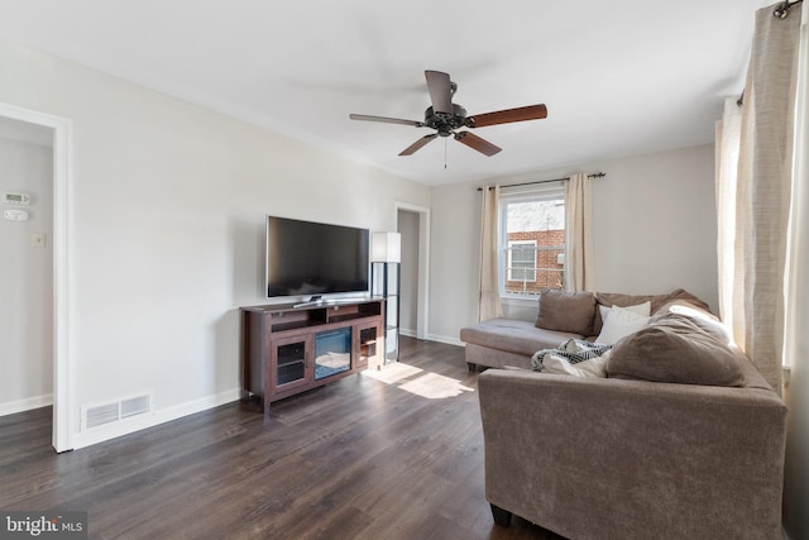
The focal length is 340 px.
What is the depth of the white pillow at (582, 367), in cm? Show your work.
Edges: (542, 363), (607, 363)
Physical span ≈ 29.0 cm
Span in the image = 607 − 542 = 65 px
Distance from the camera = focal length × physical span ÷ span in the image = 340 × 29.0 ÷ 65 = 151.7 cm
